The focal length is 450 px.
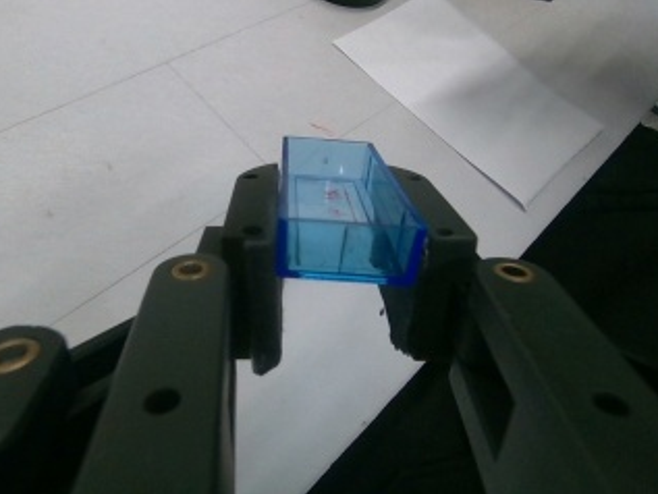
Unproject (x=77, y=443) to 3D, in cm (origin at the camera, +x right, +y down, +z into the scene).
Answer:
(-3.6, 2.8, 6.1)

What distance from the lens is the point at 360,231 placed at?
0.092 metres

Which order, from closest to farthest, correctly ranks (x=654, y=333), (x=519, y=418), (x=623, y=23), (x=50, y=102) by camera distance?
(x=519, y=418)
(x=50, y=102)
(x=654, y=333)
(x=623, y=23)

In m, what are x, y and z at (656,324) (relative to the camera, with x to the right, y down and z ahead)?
(0.167, 0.040, 0.241)

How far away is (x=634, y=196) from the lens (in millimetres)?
304

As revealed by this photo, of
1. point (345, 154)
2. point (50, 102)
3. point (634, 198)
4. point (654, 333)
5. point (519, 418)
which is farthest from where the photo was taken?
point (634, 198)

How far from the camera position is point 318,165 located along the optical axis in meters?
0.130

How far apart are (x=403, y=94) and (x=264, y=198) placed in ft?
0.644

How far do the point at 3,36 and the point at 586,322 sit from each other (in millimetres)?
276

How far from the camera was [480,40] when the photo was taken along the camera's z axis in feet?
1.030

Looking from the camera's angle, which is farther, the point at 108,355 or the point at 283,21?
the point at 283,21

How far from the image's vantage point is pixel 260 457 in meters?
0.161

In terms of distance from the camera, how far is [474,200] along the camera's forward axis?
0.804ft

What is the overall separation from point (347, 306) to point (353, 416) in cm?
4.5

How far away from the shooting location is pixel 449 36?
308mm

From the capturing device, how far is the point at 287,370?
0.582 ft

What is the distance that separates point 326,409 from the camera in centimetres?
17.5

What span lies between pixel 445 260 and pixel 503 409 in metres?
0.028

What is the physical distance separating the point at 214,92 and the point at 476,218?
15.2 cm

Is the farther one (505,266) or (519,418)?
(505,266)

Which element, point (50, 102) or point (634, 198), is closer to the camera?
point (50, 102)

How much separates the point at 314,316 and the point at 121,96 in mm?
145

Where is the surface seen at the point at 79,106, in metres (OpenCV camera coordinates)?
(-0.120, -0.068, 0.208)
